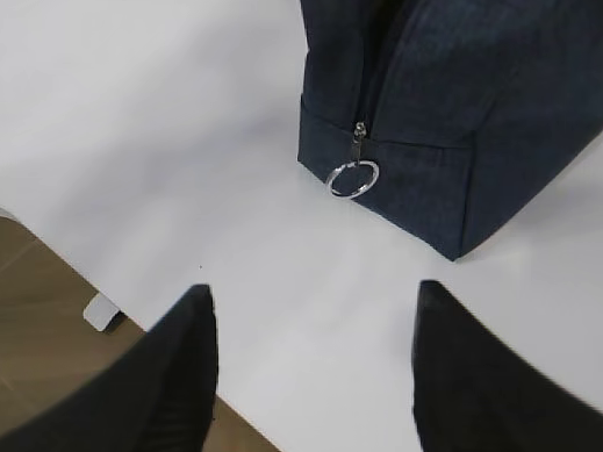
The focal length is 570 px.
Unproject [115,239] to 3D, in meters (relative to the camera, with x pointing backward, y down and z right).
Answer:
(-0.377, 0.009, -0.121)

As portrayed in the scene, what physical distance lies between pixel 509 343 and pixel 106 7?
1.409 ft

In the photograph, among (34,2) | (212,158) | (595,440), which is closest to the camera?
(595,440)

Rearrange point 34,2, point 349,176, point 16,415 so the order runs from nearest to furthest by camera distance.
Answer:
point 349,176 < point 34,2 < point 16,415

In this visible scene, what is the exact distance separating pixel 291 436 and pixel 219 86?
263 millimetres

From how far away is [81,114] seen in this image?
1.439 feet

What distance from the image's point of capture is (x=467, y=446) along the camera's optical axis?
0.084m

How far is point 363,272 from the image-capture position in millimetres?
349

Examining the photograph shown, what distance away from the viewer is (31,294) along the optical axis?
1377 mm

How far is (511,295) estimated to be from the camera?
329 mm

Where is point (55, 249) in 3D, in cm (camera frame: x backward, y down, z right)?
(-37.8, 1.5, -16.0)

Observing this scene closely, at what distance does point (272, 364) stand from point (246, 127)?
177 millimetres

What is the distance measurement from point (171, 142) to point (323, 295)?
166 millimetres

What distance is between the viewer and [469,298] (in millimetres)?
332

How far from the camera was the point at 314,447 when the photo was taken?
302 millimetres

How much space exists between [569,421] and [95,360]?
132.2 centimetres

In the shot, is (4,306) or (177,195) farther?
(4,306)

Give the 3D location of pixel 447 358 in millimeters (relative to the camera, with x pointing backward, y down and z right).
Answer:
(-93, 21, 24)

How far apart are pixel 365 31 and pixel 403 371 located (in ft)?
0.595

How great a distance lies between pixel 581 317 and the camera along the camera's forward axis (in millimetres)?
317

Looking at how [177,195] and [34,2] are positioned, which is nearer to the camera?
[177,195]

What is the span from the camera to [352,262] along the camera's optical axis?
0.353 meters

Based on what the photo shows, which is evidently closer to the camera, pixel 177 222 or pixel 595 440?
pixel 595 440
